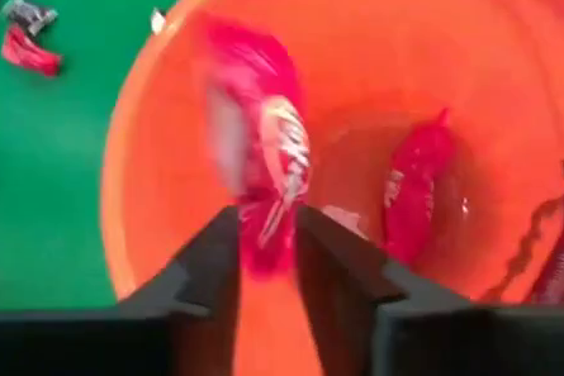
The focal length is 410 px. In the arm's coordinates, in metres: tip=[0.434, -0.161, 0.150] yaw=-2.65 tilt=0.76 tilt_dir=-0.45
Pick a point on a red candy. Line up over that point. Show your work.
Red candy: pixel (260, 158)
Going straight down, the gripper lands at: (282, 223)
Offset right in the image ≈ -0.004 m
Offset up in the image ≈ 0.018 m
Image right, in the arm's axes = (cos(yaw), sin(yaw)) = (cos(-2.65), sin(-2.65)) = (-0.882, -0.472)
Image up, in the arm's axes = (-sin(yaw), cos(yaw)) = (0.472, -0.882)
Move = offset right × image right + offset up × image up = -0.004 × (-0.882, -0.472) + 0.018 × (0.472, -0.882) = (0.012, -0.014) m
Goal = tip + move = (0.434, -0.161) + (0.012, -0.014) = (0.446, -0.175) m
Distance to move = √(0.012² + (-0.014)²) = 0.018 m
Already lined up (within 0.02 m)? 0.018 < 0.02, so yes
